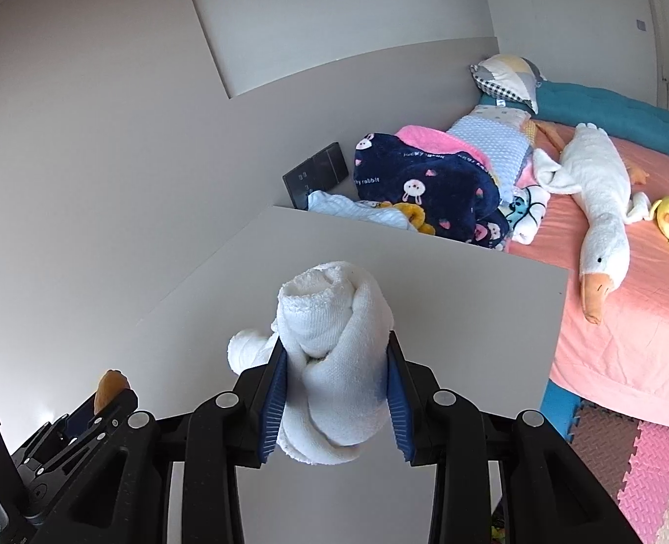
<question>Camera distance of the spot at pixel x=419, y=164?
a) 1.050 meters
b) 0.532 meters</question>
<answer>b</answer>
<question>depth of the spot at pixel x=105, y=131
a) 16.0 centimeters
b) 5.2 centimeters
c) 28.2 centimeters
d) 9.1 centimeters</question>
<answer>c</answer>
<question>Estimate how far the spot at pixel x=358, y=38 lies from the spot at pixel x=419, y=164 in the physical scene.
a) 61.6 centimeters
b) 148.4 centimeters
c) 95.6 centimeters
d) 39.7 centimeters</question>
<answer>d</answer>
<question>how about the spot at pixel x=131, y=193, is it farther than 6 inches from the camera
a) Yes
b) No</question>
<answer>a</answer>
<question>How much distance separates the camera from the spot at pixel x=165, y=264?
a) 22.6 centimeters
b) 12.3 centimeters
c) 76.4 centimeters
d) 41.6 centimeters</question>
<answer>d</answer>
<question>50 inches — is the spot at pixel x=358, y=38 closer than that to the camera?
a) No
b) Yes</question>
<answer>b</answer>
